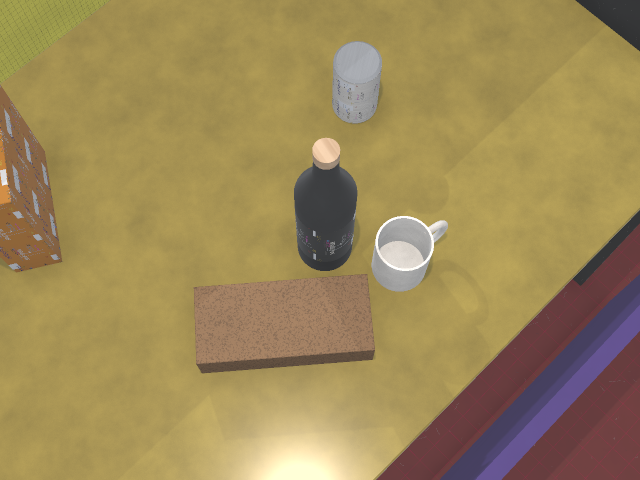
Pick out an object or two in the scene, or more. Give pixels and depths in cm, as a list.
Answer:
- bottle (325, 209): 102.7 cm
- can (356, 81): 118.2 cm

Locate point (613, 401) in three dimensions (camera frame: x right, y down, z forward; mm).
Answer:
(649, 357, 1956)

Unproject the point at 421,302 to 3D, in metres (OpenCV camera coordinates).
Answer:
(0.138, 0.085, 1.202)

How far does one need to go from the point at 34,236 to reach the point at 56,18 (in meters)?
0.58

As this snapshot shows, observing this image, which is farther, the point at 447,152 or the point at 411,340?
the point at 447,152

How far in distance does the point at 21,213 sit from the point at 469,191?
1.983 ft

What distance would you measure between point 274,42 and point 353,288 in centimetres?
42.7

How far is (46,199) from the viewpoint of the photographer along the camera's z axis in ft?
3.98

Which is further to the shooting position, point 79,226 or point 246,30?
point 246,30

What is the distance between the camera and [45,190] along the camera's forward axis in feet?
4.00

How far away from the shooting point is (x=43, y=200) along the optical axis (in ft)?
3.91

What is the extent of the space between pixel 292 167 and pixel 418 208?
189 mm

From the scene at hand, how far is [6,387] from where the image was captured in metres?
1.16

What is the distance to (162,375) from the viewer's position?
1.17 metres

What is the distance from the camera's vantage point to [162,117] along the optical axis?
4.260 feet

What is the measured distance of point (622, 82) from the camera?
51.91 inches

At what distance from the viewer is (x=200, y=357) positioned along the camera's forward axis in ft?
3.66
